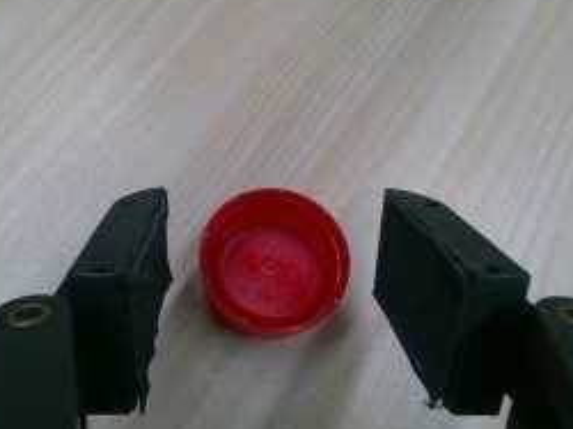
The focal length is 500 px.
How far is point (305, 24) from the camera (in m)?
0.154
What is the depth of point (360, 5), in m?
0.159
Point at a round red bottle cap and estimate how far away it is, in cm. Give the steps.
Location: (271, 244)
Opposite edges: (200, 262), (347, 262)
Size in the image = 347 - 200 = 147 px
Real size ≈ 3.4 cm
Distance from the camera = focal length · real size / size in the image = 500 · 3.4 / 147 = 11.6 cm
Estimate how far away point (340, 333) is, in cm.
11.5
